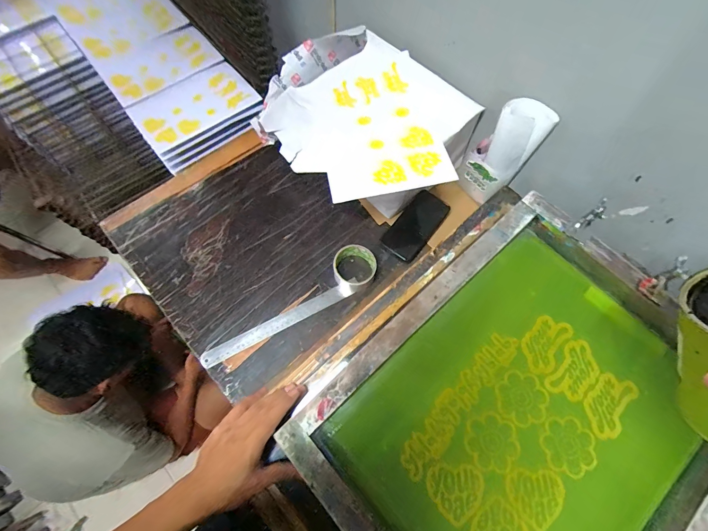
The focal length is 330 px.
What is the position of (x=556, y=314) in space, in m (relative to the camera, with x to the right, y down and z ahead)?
(0.306, 0.075, 0.498)

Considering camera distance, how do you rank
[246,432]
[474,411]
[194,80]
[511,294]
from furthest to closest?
[194,80]
[511,294]
[474,411]
[246,432]

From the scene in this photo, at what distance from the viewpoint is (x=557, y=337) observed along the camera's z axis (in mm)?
474

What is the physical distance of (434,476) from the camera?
41.2cm

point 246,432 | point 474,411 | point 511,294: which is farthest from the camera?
point 511,294

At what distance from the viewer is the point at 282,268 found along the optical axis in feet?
2.229

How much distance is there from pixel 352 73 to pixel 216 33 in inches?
16.04

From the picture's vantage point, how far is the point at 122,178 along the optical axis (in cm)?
93.4

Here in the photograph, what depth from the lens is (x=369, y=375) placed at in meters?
0.417

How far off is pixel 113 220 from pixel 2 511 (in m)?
1.125

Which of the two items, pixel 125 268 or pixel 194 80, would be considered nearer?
pixel 194 80

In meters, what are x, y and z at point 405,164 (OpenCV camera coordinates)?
(0.090, -0.178, 0.580)

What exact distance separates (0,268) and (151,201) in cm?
93.8

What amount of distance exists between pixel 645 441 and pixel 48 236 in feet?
6.696

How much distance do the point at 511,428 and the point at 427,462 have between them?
0.399ft

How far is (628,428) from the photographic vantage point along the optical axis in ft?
1.414

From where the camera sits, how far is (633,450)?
41.9cm

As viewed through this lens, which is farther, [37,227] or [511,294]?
[37,227]

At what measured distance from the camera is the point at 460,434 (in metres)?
0.428

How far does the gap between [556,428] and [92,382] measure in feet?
3.068

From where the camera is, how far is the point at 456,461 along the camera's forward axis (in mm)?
418

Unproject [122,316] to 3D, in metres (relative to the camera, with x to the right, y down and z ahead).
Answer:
(-0.589, 0.129, 0.836)

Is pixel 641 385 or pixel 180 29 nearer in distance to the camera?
pixel 641 385
